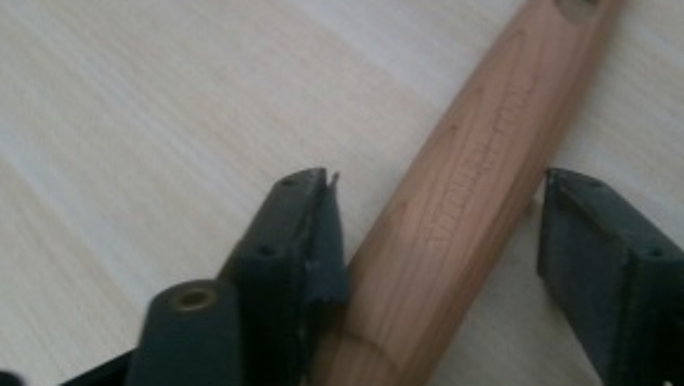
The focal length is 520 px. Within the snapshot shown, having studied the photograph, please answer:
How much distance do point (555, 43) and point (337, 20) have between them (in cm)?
5.7

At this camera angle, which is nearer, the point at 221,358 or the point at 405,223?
the point at 221,358

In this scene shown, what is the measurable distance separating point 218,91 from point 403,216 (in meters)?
0.064

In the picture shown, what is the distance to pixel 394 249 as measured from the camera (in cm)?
9.6

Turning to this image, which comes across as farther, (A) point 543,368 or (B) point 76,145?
(B) point 76,145

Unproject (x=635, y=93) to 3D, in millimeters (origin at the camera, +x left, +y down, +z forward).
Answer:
(-68, -23, 113)

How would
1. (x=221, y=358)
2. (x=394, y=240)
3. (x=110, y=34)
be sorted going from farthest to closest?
(x=110, y=34), (x=394, y=240), (x=221, y=358)

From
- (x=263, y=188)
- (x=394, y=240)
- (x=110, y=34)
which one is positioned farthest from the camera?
(x=110, y=34)

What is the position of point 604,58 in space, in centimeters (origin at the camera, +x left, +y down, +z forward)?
(-6.3, -3.2, 11.7)

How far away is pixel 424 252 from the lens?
101mm

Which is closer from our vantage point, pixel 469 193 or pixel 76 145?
pixel 469 193

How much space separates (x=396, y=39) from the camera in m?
0.131

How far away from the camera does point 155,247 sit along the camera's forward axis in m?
0.130

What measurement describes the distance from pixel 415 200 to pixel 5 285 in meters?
0.106

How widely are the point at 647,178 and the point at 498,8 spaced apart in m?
0.055

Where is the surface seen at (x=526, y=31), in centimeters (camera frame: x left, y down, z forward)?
(-4.1, -3.6, 11.0)

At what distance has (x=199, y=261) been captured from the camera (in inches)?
4.98

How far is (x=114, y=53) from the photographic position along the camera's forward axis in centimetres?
14.9

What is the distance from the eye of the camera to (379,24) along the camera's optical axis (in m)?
0.133

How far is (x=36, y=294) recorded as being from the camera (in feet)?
0.439

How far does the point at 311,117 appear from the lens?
5.13 inches

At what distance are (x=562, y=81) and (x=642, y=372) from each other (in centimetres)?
6.2

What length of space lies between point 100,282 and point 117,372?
0.073 meters
